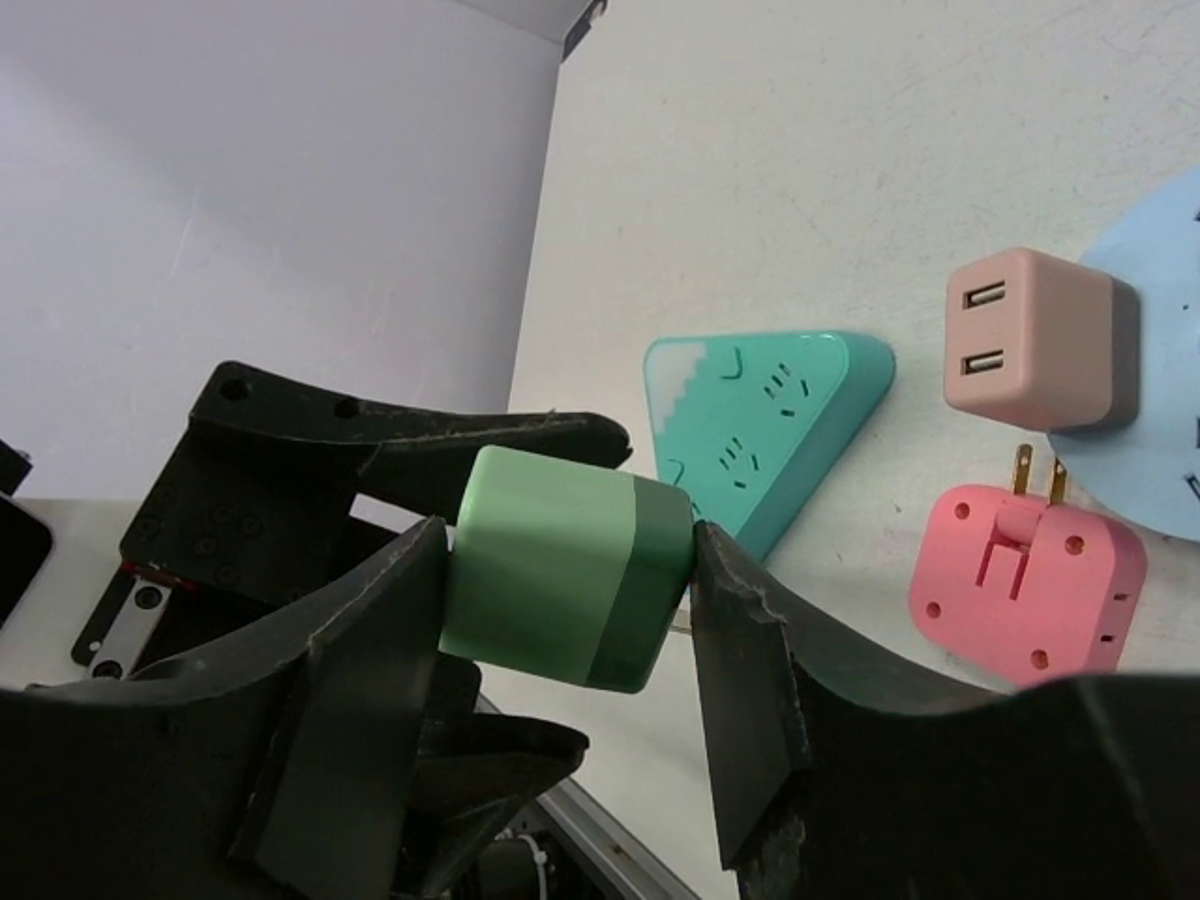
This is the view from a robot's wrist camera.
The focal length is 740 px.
Operator: Suppose the photo is turned upside down. Does the teal triangular power strip end up nearer the top than the green plug?
Robot: no
Operator: Which side of the teal triangular power strip, right or left in the camera view, faces away from the green plug?
Robot: right
Operator: Would sliding the green plug a little leftward in the image bring it nearer to the teal triangular power strip?
Robot: no
Operator: Assuming the teal triangular power strip and the green plug were identical in real size, which would cover more pixels, the green plug or the teal triangular power strip?
Robot: the green plug
Operator: Trimming the image upward from its lower edge, which of the green plug or the teal triangular power strip is the first to be trimmed off?
Robot: the green plug
